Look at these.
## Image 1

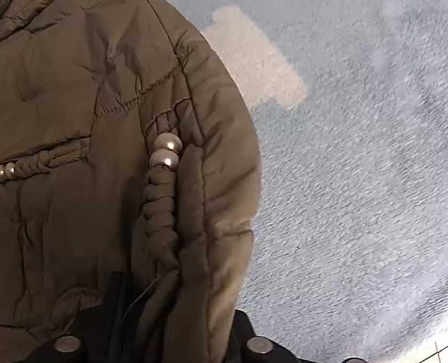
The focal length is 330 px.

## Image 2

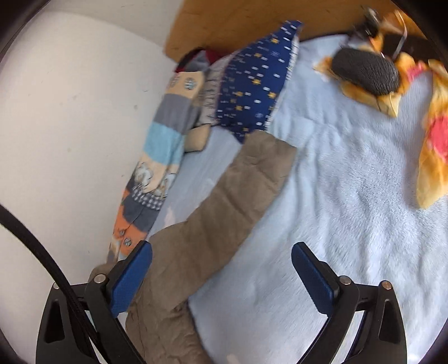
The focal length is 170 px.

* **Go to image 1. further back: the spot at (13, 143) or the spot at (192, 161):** The spot at (13, 143).
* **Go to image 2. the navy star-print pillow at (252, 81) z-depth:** 33.4 cm.
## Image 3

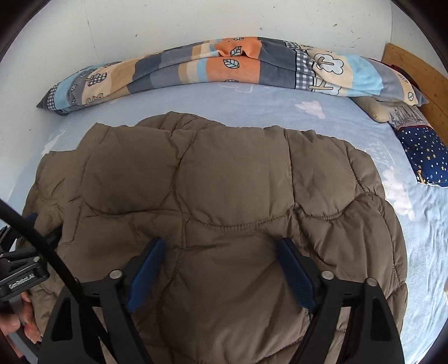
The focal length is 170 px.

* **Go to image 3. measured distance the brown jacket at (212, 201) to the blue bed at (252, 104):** 36.9 cm.
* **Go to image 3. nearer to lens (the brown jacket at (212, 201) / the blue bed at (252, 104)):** The brown jacket.
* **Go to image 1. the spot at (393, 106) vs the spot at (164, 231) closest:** The spot at (164, 231).
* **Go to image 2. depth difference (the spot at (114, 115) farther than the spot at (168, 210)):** 19.4 cm.
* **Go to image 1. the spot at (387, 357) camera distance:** 12.5 cm.
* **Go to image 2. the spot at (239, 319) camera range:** 22.0 cm.
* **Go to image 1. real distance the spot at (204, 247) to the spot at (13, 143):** 14.5 cm.
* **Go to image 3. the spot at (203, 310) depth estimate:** 8.0 cm.
